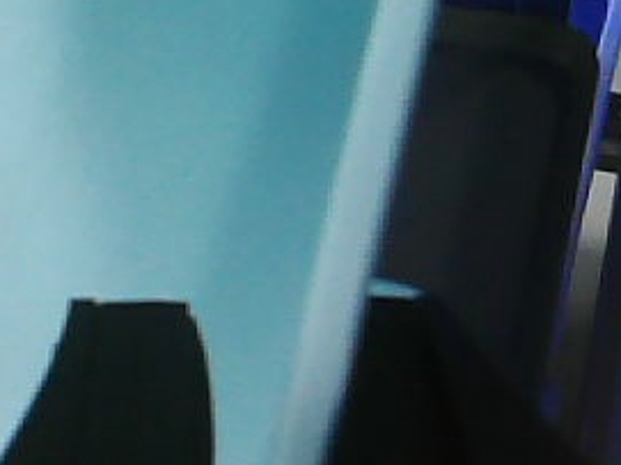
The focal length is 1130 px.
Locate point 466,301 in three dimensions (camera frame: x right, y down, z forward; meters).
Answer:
(0.058, 0.025, 0.440)

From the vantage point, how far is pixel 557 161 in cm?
48.7

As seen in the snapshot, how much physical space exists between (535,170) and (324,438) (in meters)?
0.400

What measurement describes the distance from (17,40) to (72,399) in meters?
0.110

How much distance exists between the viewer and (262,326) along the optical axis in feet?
0.591

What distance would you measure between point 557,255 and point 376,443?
365 millimetres

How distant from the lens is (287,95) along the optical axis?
7.39 inches

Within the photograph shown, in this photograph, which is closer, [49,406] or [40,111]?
[49,406]

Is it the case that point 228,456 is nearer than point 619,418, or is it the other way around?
point 228,456

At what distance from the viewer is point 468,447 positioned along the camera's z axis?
0.089 meters

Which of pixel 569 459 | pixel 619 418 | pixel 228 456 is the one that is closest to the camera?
pixel 569 459

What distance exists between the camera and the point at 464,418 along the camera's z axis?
0.093 meters

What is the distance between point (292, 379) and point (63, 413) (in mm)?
21

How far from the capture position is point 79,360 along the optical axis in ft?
0.315

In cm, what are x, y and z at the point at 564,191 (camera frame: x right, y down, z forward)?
(10.4, -1.7, 47.3)

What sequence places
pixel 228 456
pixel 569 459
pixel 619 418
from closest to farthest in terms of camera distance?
pixel 569 459, pixel 228 456, pixel 619 418

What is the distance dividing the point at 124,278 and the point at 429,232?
288 millimetres

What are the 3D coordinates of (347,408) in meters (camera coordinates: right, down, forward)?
(0.003, 0.015, 0.100)

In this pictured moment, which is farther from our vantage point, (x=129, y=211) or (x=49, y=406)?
(x=129, y=211)

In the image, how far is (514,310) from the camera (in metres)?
0.436

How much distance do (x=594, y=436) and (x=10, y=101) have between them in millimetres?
277

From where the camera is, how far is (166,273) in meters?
0.183

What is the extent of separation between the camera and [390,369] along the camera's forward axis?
4.09 inches
